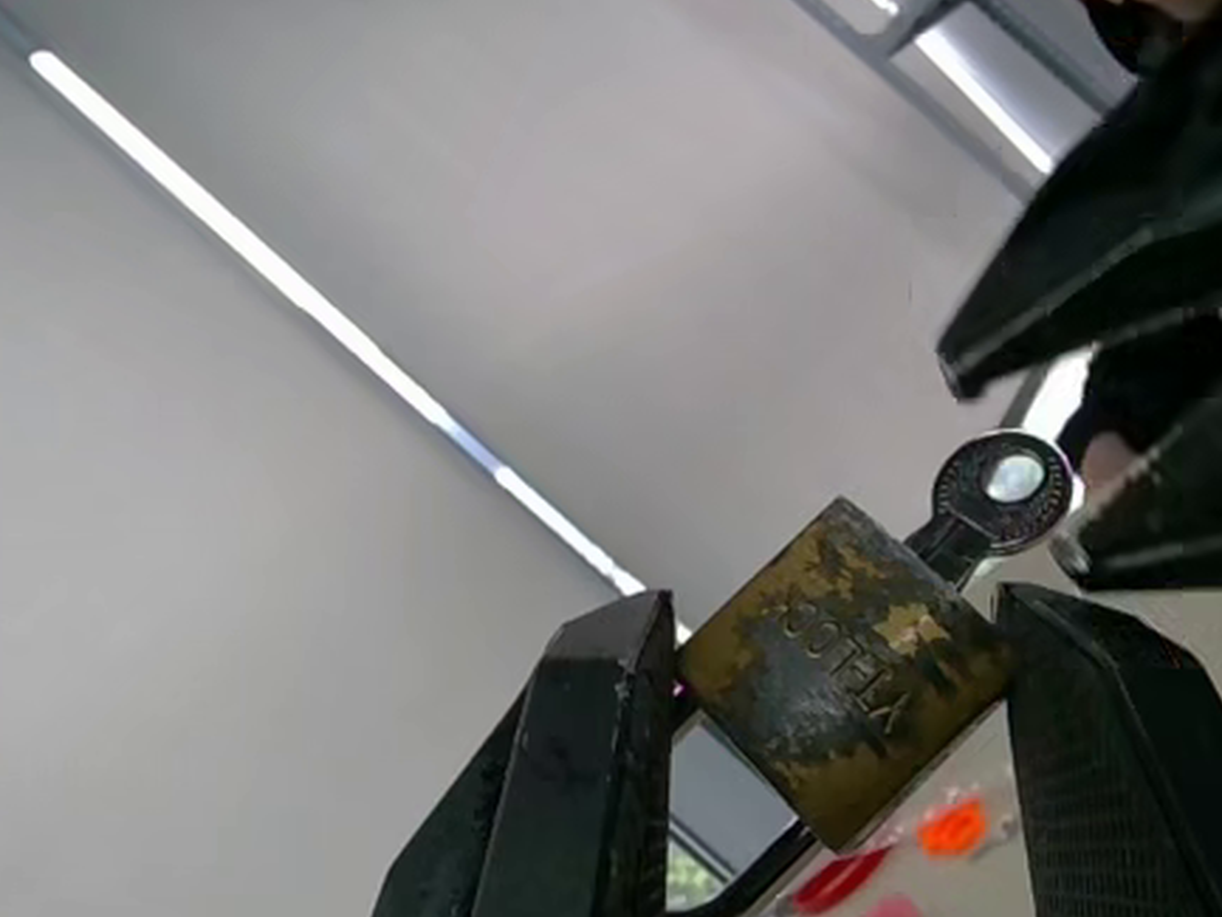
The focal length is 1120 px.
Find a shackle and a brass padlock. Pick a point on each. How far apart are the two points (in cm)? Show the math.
Shackle: pixel (737, 887), depth ≈ 11.1 cm
Brass padlock: pixel (848, 658), depth ≈ 10.0 cm
Offset in the image plane ≈ 2.6 cm
Depth offset = 11.1 − 10.0 = 1.1 cm
Straight-line distance = √(offset in the image plane² + depth offset²) = √(2.6² + 1.1²) = 2.8 cm
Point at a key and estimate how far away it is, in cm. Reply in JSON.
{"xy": [994, 489], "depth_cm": 11.1}
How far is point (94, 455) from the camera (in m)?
0.830
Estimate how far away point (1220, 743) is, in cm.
7.3
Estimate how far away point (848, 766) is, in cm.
9.8
